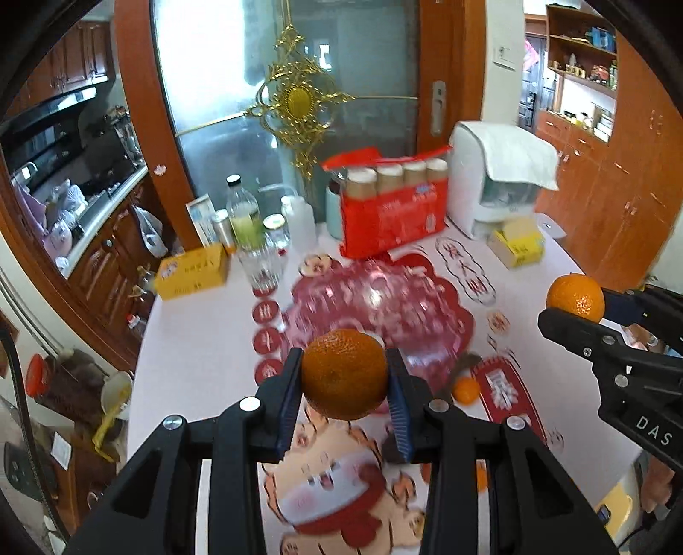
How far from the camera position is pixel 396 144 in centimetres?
60.4

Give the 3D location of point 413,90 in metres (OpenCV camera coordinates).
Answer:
(0.184, -0.494, 0.496)

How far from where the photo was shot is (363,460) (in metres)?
0.313

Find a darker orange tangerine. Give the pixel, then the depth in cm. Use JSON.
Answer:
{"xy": [344, 374], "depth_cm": 9.8}

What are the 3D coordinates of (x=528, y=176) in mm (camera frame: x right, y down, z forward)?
(436, -260, 450)

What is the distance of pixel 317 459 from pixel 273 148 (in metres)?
0.642

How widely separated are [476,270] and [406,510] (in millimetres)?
506

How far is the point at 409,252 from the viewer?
59.6cm

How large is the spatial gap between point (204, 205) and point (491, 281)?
704 millimetres

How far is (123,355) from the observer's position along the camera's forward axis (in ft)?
3.288

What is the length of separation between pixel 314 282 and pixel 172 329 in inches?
13.14

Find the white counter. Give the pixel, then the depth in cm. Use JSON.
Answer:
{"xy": [201, 325], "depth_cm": 48.7}

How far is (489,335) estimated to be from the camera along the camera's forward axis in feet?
1.417

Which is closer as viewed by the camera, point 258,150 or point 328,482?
point 328,482

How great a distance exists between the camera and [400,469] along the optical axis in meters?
0.299

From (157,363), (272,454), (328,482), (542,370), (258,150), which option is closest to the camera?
(272,454)

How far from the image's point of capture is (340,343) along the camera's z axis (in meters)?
0.105

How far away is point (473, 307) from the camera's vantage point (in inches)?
18.86

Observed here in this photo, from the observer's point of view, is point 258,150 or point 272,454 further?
point 258,150
